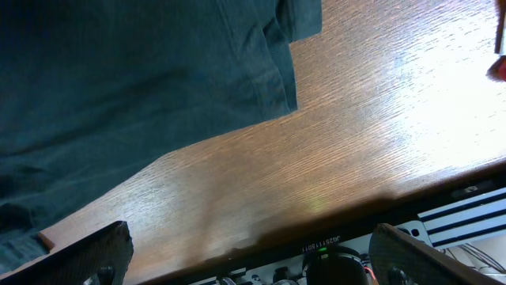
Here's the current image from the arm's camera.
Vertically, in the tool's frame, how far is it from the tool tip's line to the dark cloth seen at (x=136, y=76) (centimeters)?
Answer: up 2.9
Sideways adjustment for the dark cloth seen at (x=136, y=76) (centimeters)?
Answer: left 10.4
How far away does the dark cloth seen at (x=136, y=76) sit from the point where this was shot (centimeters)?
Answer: 23.1
